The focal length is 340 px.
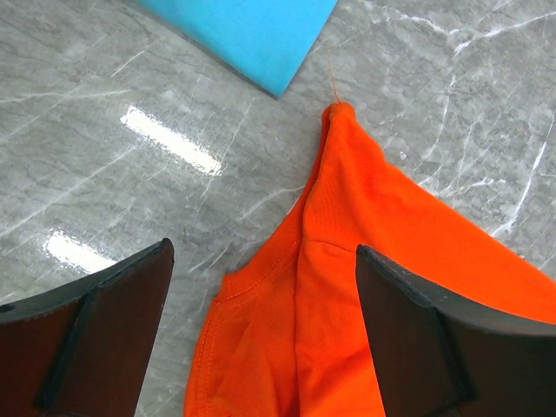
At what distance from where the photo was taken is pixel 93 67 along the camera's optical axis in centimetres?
23.7

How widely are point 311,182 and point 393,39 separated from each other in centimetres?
14.8

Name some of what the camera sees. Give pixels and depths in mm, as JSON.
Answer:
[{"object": "orange t-shirt", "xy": [332, 300], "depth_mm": 287}, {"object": "turquoise-blue t-shirt", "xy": [252, 35], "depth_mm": 245}, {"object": "grey marbled worktop", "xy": [104, 113], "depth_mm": 241}]

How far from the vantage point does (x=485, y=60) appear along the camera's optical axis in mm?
324

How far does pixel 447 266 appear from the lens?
32.1cm

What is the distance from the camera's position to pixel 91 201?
0.24 m

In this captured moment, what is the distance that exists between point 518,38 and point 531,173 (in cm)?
13.5

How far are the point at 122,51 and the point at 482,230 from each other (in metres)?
0.36

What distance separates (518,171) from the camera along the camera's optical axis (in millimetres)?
344

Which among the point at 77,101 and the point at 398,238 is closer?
the point at 77,101

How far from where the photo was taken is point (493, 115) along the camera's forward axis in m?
0.33

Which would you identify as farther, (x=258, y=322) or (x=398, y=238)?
(x=398, y=238)

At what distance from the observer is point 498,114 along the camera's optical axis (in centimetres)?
33.2

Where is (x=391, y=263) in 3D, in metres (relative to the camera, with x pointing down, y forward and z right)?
(0.019, 0.119, 0.040)

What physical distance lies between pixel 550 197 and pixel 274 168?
305 millimetres

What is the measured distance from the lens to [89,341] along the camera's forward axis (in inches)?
3.34

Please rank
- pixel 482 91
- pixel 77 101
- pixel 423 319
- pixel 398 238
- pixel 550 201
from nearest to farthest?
pixel 423 319 → pixel 77 101 → pixel 398 238 → pixel 482 91 → pixel 550 201

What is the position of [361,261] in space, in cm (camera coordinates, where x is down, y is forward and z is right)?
(2.1, 14.1, 3.5)
